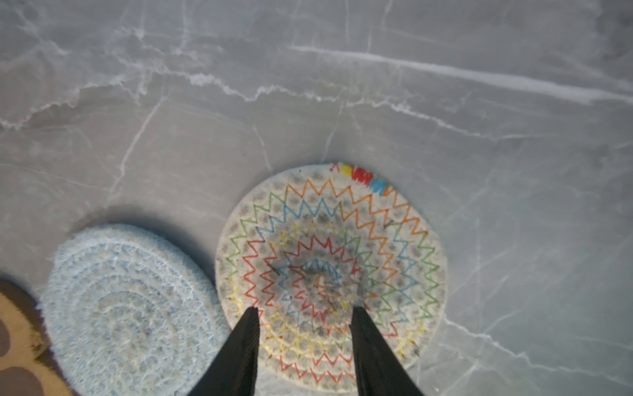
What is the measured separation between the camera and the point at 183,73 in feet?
0.33

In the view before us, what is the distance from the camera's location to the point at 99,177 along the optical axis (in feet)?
0.37

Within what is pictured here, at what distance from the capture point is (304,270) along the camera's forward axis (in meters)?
0.10

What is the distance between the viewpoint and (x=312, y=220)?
0.10 m

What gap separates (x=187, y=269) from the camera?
0.11 meters

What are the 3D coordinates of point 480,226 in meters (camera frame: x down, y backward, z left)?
(0.015, -0.099, -0.076)

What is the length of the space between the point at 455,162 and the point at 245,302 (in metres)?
0.11

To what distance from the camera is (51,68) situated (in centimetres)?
10.6

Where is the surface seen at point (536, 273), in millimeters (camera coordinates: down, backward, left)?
(34, -99, -102)

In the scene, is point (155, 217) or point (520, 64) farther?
point (155, 217)

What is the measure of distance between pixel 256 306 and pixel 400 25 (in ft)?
0.43

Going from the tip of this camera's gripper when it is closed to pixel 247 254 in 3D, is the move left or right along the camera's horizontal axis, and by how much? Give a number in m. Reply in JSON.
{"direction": "left", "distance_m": 0.028}

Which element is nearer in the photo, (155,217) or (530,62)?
(530,62)

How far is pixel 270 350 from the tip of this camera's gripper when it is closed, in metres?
0.03

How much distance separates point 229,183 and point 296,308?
0.211ft

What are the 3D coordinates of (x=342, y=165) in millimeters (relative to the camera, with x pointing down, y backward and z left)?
(-11, -96, -15)

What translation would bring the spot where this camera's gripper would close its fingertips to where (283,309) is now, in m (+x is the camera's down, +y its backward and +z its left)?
(0.002, -0.013, 0.011)

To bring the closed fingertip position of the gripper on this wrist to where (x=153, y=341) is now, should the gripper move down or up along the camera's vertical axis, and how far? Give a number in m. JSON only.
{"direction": "down", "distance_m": 0.022}

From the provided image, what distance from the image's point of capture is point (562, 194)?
0.09 meters

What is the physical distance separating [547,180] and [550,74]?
0.130ft

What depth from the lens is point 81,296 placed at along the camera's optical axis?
0.12 metres

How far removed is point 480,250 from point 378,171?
0.188 feet

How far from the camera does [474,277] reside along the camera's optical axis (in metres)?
0.10

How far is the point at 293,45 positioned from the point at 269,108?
0.03 metres

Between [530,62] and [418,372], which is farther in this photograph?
[418,372]
